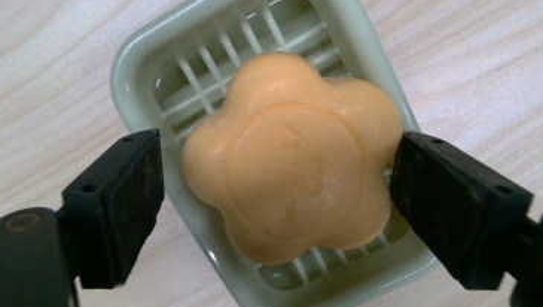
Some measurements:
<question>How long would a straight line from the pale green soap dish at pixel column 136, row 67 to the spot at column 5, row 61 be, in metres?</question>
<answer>0.077 metres</answer>
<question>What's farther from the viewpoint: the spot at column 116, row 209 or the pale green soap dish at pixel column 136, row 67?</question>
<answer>The pale green soap dish at pixel column 136, row 67</answer>
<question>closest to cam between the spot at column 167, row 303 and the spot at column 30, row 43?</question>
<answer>The spot at column 30, row 43</answer>
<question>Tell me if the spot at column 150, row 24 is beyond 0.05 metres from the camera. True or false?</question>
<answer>True</answer>
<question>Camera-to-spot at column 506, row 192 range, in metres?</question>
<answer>0.069 metres</answer>
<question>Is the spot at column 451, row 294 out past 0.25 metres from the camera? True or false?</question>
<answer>False</answer>
